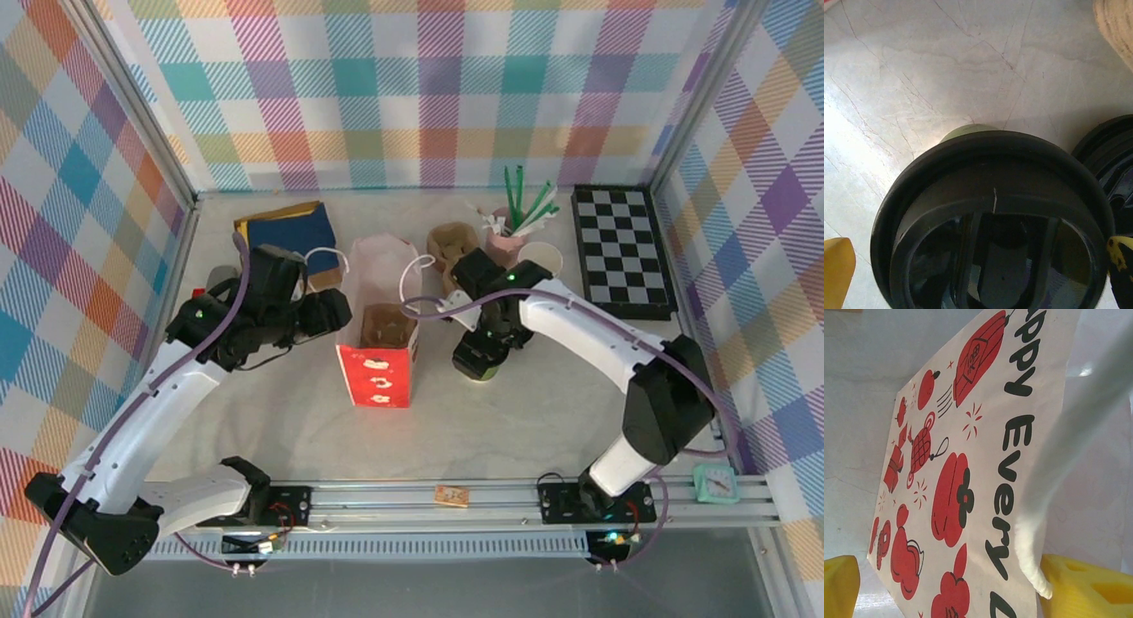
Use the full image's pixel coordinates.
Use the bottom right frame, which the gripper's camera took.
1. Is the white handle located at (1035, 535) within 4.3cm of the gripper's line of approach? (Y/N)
Y
